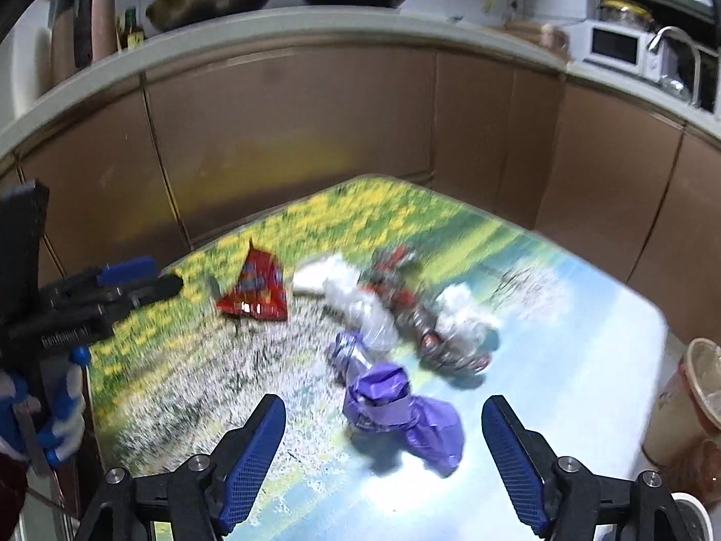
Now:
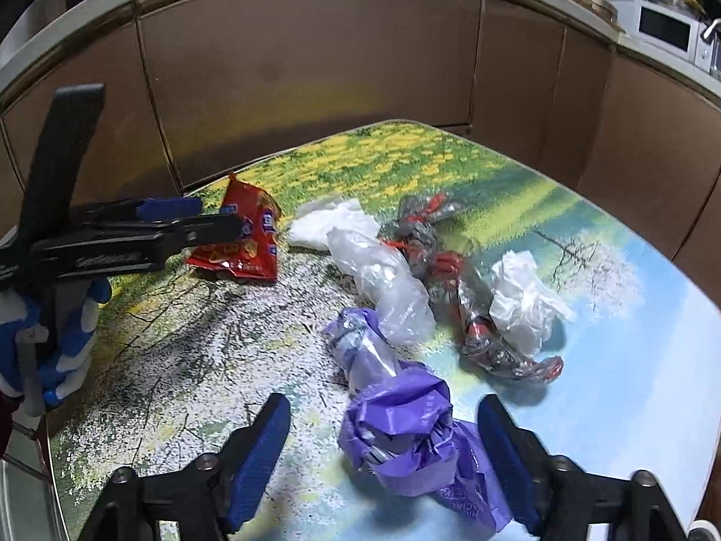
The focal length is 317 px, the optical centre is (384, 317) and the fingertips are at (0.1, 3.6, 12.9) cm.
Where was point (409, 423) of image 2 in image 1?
[384, 391]
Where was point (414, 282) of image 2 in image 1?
[384, 312]
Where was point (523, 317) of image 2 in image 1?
[459, 329]
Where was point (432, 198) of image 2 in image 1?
[397, 250]
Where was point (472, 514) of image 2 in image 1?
[435, 457]
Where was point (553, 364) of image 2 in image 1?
[483, 357]
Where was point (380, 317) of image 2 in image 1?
[363, 335]
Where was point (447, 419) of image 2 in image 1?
[408, 390]
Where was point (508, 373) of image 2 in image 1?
[452, 366]
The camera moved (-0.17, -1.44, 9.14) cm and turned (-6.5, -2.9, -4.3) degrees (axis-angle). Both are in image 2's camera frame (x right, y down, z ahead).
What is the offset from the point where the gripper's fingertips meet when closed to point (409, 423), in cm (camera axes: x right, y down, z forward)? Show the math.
In image 1: (384, 391)
Lens distortion: small
Corrected for the turn = (384, 391) rotated by (6.5, 2.9, 4.3) degrees = (396, 354)
Shift in y = 354 - 423 = -69 px
Pixels from centre = 354 - 317 = 37 px
Depth = (focal length · move down - pixels from centre · move ahead) / shift = (317 · (-1.44) - 37 · 9.14) / (-69) = (-456.48 - 338.18) / (-69) = -794.66 / (-69) = 11.5 cm
Right of the camera ≈ 1.0 cm
Down from the camera ≈ 4.0 cm
From the fingertips = (right, down, depth) - fingertips = (1.0, 4.0, 11.5) - (0.1, 3.6, 12.9) = (0.9, 0.4, -1.4) cm
If I closed now, would that point be between the fingertips? yes
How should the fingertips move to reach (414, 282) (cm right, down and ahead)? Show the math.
In image 1: (384, 312)
Lens distortion: small
Corrected for the turn = (384, 312) rotated by (6.5, 2.9, 4.3) degrees = (402, 276)
Shift in x = 402 - 414 = -12 px
Pixels from centre = 402 - 384 = 18 px
Depth = (focal length · move right - pixels from centre · move ahead) / shift = (317 · (-0.17) - 18 · 9.14) / (-12) = (-53.89 - 164.52) / (-12) = -218.41 / (-12) = 18.2 cm
Right of the camera = (x - centre x) · depth / focal length = (414 - 384) · 18.2 / 317 = 1.7 cm
Down from the camera = (y - centre y) · depth / focal length = (282 - 317) · 18.2 / 317 = -2.0 cm
From the fingertips = (right, down, depth) - fingertips = (1.7, -2.0, 18.2) - (0.1, 3.6, 12.9) = (1.6, -5.6, 5.3) cm
If I closed now, would that point be between the fingertips? no
